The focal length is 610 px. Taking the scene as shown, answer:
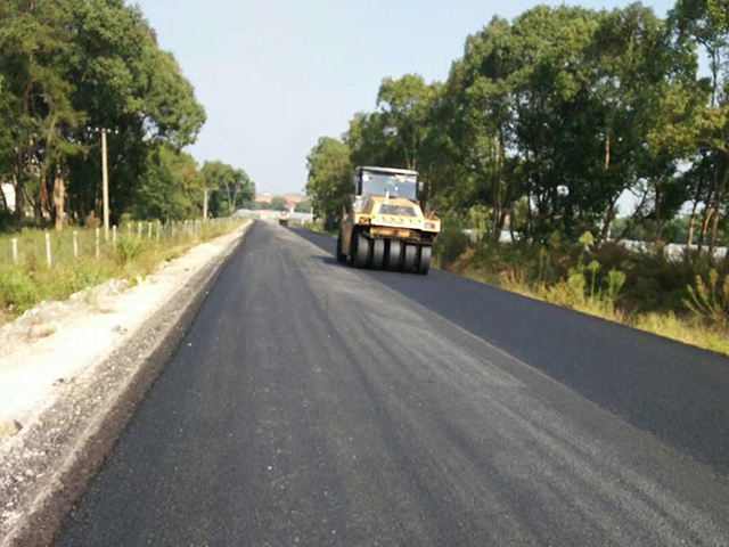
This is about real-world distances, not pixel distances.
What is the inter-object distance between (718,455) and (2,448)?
4.92m

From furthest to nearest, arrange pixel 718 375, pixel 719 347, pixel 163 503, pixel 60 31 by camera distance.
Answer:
pixel 60 31, pixel 719 347, pixel 718 375, pixel 163 503

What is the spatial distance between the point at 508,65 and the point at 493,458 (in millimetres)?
22155

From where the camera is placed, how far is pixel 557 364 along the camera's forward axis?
704 centimetres

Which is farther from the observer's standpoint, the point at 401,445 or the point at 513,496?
the point at 401,445

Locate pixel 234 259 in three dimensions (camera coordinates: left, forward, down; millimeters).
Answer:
(4322, 20188, -472)

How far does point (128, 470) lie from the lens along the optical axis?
12.0 feet

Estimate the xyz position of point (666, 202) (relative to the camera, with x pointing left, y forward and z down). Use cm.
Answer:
(-1241, 2500, -292)

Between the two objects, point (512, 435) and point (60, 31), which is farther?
point (60, 31)

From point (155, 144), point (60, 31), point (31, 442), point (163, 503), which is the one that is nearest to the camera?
point (163, 503)

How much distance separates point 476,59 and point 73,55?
18409mm

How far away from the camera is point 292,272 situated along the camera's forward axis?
15703 millimetres

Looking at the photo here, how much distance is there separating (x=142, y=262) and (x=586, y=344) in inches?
451

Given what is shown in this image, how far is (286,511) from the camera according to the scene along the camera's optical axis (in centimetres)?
323

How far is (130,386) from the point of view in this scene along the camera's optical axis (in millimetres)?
5336

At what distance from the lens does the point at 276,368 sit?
6031mm

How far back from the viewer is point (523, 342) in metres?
8.19

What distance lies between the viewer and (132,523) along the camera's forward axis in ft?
10.0

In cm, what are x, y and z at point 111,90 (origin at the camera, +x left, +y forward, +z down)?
(1218, 2927, -878)

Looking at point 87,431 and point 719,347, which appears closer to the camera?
point 87,431

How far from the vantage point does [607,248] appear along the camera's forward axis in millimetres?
16578

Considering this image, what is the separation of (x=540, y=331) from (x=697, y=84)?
39.3ft

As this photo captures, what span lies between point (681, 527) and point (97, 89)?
3223cm
